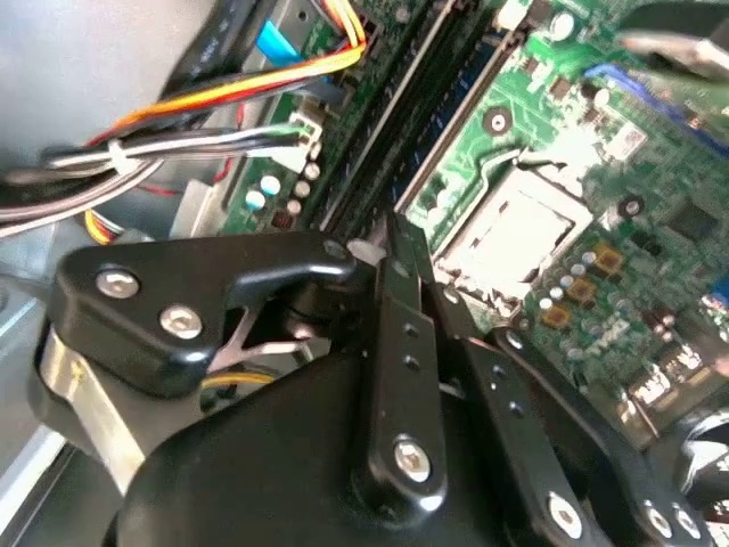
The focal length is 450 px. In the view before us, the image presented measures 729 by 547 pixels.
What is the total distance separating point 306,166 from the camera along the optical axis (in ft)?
0.586

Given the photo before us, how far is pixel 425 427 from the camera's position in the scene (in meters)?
0.073

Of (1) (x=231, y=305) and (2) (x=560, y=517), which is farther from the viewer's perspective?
(1) (x=231, y=305)

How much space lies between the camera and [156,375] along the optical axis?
0.069 metres

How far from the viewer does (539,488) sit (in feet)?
0.230

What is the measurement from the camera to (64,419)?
7.9 cm

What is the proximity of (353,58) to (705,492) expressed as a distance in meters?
0.220

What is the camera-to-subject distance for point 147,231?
22.0 centimetres

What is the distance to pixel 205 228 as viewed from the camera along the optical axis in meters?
0.215

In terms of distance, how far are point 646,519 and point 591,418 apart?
0.083 ft

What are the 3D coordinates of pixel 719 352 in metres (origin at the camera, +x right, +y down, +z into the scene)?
(0.175, 0.041, 0.219)

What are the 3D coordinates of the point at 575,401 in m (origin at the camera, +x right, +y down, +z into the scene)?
(0.051, 0.031, 0.107)

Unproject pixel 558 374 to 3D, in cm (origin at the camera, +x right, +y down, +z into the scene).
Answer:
(5.1, 2.7, 11.6)

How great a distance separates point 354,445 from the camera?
70 mm

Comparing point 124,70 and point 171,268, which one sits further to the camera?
point 124,70

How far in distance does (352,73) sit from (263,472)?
14.7 cm

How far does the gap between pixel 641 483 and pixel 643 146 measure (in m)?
0.147

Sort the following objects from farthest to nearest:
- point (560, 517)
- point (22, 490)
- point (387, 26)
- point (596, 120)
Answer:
point (22, 490) → point (596, 120) → point (387, 26) → point (560, 517)

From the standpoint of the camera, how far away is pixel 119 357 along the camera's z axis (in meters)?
0.069

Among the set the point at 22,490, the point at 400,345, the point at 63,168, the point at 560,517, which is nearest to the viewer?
the point at 560,517

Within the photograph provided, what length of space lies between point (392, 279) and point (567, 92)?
11.4 cm

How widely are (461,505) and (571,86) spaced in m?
0.161

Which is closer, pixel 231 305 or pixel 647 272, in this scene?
pixel 231 305
